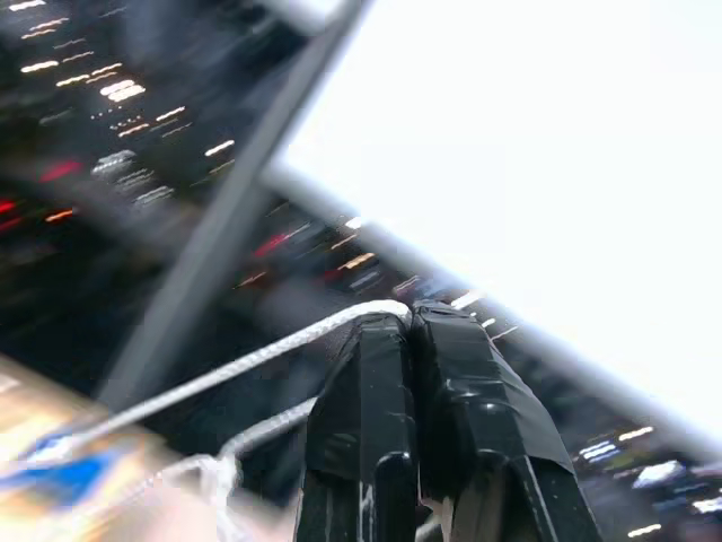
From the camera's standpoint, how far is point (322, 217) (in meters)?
0.839

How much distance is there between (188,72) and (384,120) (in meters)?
0.404

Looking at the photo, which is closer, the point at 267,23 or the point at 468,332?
the point at 468,332

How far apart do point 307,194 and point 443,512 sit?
0.750 m

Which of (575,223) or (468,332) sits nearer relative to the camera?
(468,332)

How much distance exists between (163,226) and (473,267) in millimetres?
627

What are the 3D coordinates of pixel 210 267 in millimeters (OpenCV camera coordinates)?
(-272, -9, 829)

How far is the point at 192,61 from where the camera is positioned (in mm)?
859

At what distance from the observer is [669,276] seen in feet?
2.519

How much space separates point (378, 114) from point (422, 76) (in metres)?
0.099

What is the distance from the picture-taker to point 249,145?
2.657 feet

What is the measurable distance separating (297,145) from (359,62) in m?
0.177

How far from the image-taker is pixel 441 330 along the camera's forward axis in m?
0.076

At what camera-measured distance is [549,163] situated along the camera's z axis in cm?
77.1

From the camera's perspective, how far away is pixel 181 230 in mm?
920

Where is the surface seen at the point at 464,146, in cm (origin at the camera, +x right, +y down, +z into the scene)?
(18.7, -21.9, 77.4)

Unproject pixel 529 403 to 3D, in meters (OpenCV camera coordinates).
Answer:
(0.025, 0.019, 0.064)

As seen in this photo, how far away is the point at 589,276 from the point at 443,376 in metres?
0.813

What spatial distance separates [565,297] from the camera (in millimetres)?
781

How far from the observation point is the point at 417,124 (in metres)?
0.775
